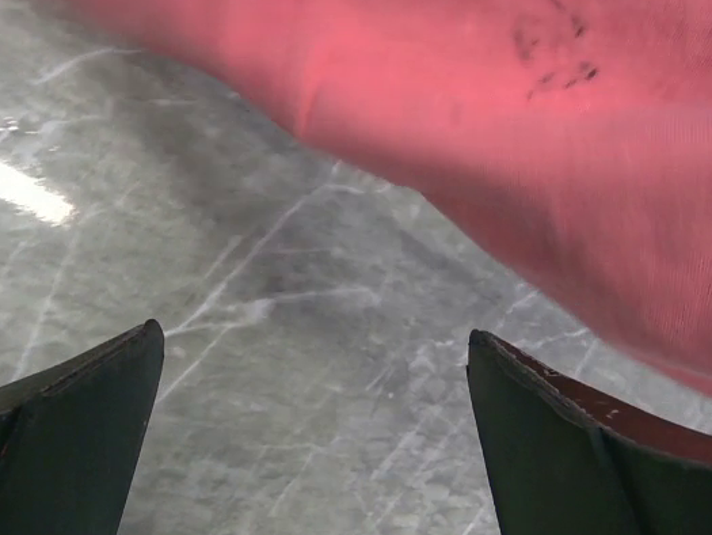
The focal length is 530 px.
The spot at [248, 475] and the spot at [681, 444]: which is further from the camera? The spot at [248, 475].
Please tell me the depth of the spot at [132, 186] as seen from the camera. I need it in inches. 11.3 inches.
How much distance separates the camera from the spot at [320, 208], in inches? 13.9 inches.
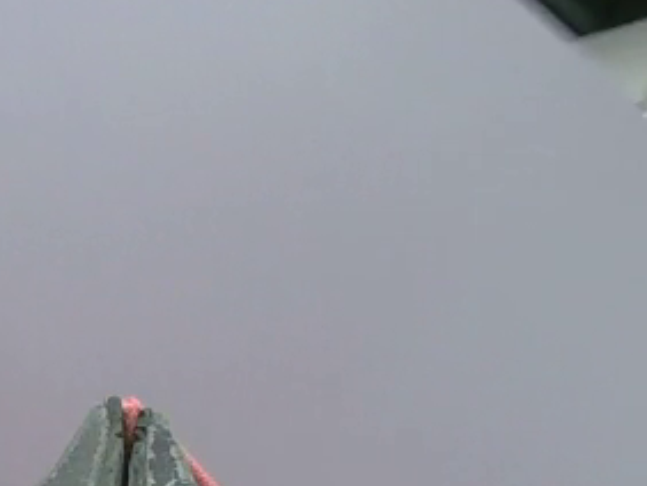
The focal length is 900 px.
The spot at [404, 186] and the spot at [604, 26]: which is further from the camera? The spot at [604, 26].
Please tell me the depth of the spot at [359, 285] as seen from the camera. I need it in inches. 33.6 inches.
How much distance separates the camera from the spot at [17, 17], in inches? 29.1 inches.
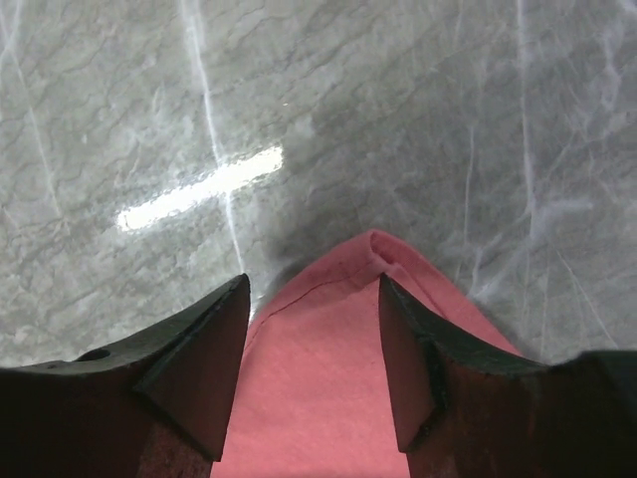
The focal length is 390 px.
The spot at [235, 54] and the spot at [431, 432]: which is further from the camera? The spot at [235, 54].
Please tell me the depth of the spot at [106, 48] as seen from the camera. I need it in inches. 5.7 inches.
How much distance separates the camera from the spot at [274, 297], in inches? 6.7 inches.
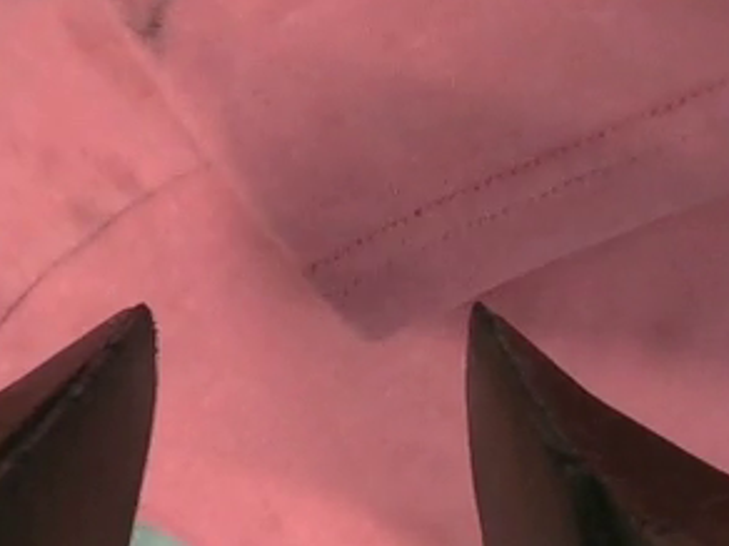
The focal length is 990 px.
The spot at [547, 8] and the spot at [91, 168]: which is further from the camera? The spot at [91, 168].
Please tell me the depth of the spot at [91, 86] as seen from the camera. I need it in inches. 6.6 inches.
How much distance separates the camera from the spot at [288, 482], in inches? 8.4 inches.
